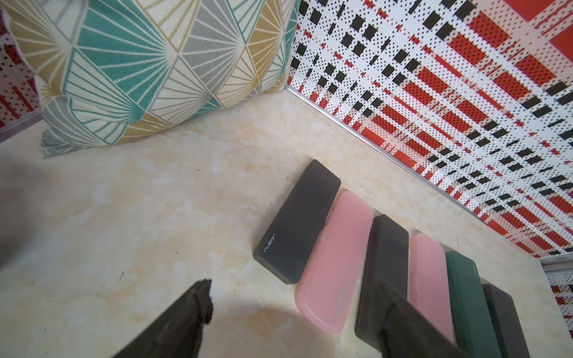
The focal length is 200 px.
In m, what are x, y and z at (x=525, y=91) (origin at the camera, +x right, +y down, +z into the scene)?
(0.449, -0.152, 0.382)

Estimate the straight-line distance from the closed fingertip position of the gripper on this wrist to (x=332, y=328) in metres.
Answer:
0.215

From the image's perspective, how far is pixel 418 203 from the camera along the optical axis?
0.479 m

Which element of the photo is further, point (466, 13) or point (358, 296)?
point (466, 13)

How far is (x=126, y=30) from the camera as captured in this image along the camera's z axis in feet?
0.574

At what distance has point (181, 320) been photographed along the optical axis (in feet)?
0.243

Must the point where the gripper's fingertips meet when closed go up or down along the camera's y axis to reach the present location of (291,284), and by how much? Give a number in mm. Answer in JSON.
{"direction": "down", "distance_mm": 82}

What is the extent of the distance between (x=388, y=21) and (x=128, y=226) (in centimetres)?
51.7

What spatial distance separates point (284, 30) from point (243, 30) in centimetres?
8.6

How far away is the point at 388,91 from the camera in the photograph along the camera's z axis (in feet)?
1.533

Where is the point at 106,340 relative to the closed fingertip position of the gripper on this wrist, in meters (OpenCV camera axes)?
(-0.171, 0.092, 0.092)

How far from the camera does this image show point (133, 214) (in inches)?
9.46

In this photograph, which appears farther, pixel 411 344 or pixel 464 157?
pixel 464 157

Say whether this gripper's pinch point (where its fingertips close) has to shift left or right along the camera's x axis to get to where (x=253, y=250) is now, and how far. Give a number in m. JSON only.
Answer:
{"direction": "left", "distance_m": 0.049}

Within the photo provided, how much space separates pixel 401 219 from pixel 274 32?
0.406 m

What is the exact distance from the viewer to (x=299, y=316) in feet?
0.863

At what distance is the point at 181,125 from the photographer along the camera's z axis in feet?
1.048

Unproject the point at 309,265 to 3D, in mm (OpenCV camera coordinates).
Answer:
(30, 121, 291)

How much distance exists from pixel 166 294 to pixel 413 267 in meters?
0.395

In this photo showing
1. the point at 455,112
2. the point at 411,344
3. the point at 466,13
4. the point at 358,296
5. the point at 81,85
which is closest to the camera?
the point at 411,344

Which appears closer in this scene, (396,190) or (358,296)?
(358,296)

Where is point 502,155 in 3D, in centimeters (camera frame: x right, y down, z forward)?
(51.1, -4.7, 48.2)

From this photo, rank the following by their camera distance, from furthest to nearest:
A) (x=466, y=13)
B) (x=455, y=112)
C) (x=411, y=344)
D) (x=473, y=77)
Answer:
1. (x=455, y=112)
2. (x=473, y=77)
3. (x=466, y=13)
4. (x=411, y=344)

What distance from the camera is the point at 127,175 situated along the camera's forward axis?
0.257m

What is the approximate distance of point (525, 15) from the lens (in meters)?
0.316

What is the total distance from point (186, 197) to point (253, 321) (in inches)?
6.70

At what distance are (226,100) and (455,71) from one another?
44.2cm
